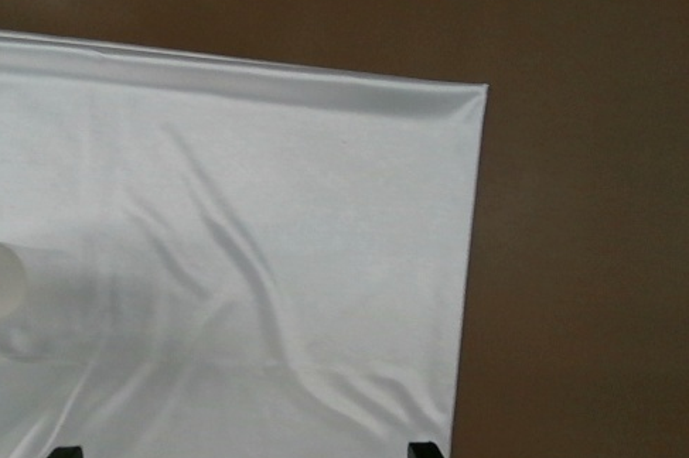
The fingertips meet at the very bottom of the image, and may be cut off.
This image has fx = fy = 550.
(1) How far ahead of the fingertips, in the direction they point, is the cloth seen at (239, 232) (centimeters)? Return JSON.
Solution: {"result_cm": 44.2}
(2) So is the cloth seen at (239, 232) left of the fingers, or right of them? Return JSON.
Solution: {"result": "left"}
